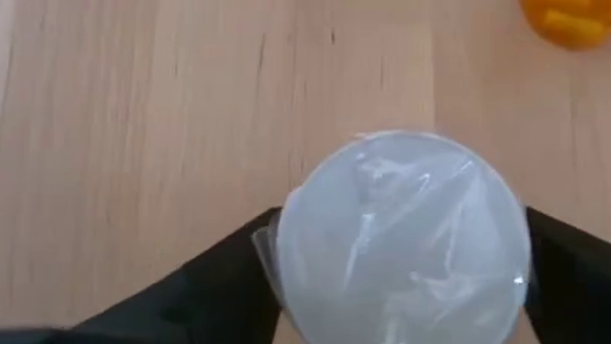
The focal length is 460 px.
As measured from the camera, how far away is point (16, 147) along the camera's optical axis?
0.15 metres

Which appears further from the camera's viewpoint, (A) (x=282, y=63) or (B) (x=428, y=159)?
(A) (x=282, y=63)

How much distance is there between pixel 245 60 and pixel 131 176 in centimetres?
5.1

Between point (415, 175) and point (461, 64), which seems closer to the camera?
point (415, 175)

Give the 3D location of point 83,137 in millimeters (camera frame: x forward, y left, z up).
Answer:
(152, 69, 11)

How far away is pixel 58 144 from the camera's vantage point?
152 millimetres

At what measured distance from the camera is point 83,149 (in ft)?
0.50

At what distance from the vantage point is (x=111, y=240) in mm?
148

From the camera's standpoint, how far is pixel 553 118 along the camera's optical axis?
0.468 ft

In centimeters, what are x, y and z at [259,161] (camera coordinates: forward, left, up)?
(14.7, 1.4, 0.3)

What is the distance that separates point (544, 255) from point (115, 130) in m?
0.13

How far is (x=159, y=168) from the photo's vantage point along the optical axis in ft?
0.49

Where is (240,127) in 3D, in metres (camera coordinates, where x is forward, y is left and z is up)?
(0.149, 0.020, 0.014)

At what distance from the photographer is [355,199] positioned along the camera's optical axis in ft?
0.25

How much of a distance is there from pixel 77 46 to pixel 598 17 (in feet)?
0.54

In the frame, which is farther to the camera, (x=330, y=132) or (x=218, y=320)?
(x=330, y=132)

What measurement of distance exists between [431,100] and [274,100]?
0.05m

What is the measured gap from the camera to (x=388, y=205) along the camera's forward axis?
7.6 cm

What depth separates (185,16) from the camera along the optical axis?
155 millimetres

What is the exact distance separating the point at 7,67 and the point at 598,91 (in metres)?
0.19

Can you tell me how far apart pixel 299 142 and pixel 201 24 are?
51 millimetres
